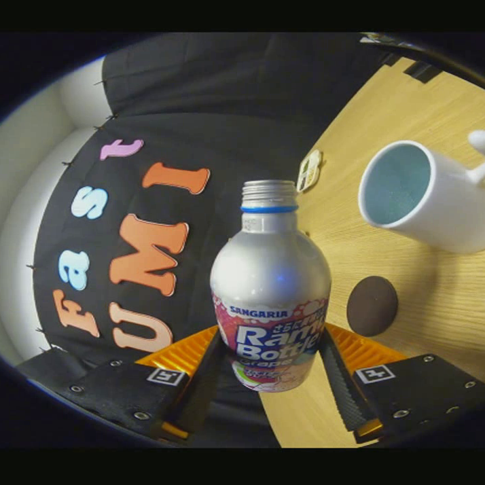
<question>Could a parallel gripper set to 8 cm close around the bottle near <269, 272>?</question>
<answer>Yes.</answer>
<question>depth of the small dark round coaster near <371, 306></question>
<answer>18.8 cm.</answer>
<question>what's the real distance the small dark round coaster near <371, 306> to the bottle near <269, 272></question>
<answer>14.9 cm.</answer>
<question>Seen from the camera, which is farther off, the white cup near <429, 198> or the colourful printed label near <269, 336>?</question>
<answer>The colourful printed label.</answer>
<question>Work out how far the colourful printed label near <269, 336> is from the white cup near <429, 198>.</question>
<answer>9.7 cm.</answer>
